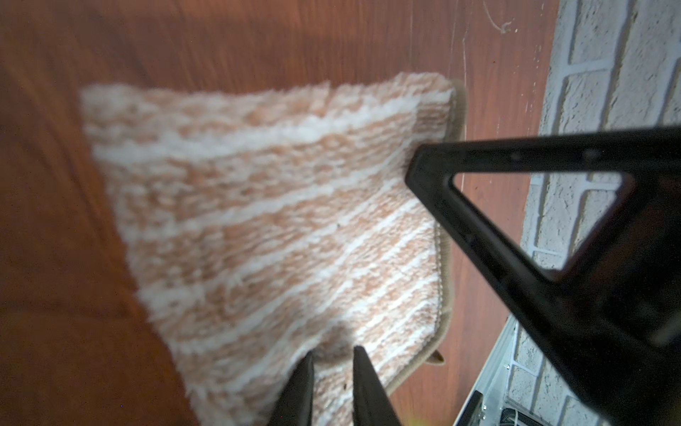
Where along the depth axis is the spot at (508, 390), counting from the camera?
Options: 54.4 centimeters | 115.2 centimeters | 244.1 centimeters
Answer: 54.4 centimeters
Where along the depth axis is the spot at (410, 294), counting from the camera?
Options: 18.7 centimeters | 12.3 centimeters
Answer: 12.3 centimeters
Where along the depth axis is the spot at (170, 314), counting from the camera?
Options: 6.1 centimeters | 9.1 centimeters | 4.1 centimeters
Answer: 6.1 centimeters
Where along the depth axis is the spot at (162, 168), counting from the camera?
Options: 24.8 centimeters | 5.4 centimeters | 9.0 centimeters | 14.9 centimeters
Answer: 5.4 centimeters
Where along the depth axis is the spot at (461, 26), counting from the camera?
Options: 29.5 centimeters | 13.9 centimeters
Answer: 13.9 centimeters
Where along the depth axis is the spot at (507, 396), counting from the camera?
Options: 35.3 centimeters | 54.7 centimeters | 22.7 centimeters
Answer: 54.7 centimeters
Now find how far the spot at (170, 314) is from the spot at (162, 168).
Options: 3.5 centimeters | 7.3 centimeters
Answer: 3.5 centimeters
